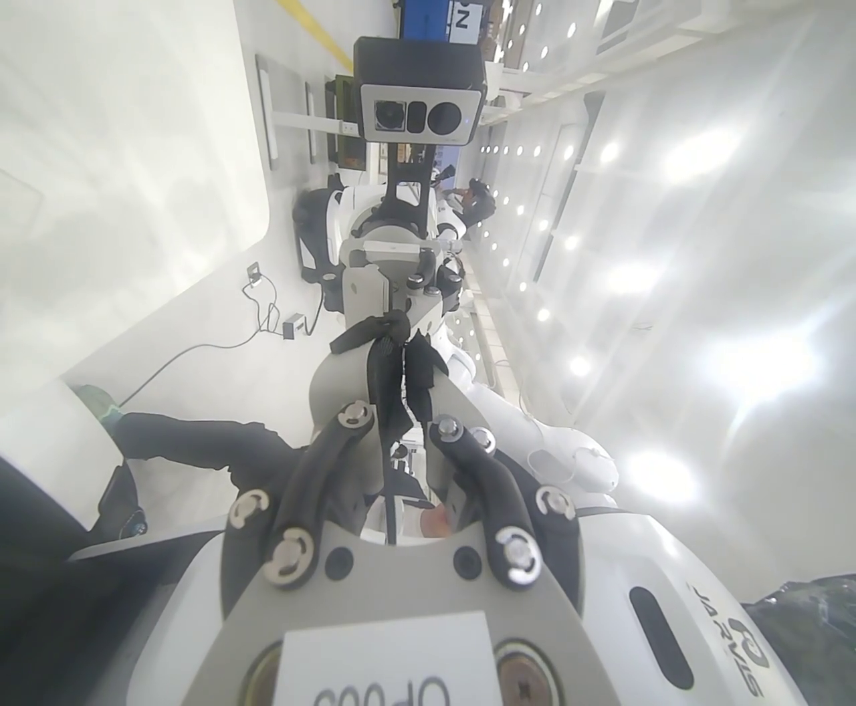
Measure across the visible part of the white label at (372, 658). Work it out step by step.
Physical span ~ 3.3 cm
Endpoints: (281, 658), (493, 658)
Apparent span = 493 - 281 = 212 px
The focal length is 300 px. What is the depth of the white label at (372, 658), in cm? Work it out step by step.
Depth = focal length * physical span / apparent span = 300 * 3.3 / 212 = 4.7 cm
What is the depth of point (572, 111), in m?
5.303
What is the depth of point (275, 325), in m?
2.000
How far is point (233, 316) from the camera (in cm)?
154.4
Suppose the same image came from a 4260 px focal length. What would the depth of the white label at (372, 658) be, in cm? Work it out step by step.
Depth = focal length * physical span / apparent span = 4260 * 3.3 / 212 = 66.3 cm
